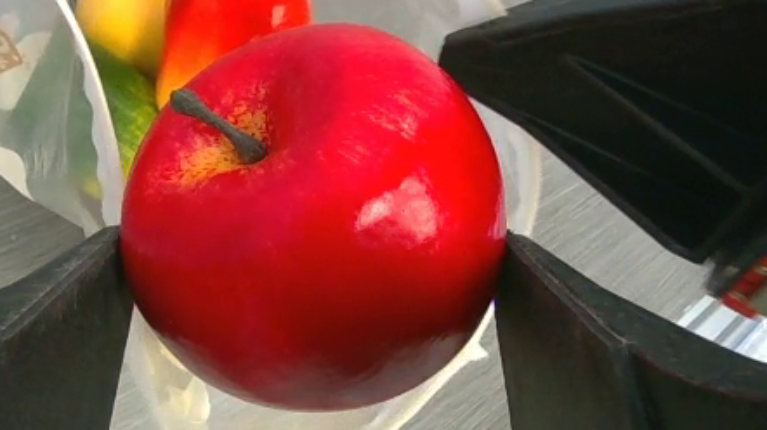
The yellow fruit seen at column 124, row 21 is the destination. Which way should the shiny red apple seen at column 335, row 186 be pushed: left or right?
Left.
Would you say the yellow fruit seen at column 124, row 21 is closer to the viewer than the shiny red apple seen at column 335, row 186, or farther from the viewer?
Farther.
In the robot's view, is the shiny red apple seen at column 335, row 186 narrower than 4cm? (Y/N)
N.
